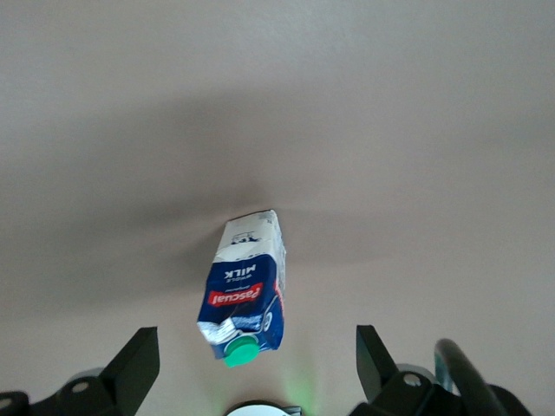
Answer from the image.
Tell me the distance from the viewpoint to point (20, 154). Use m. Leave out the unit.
0.435
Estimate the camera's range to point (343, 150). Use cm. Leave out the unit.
45.6
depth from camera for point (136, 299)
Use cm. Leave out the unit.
53.6
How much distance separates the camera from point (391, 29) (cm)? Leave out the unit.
39.9
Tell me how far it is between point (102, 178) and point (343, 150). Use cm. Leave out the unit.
33.0
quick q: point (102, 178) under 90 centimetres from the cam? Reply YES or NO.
YES
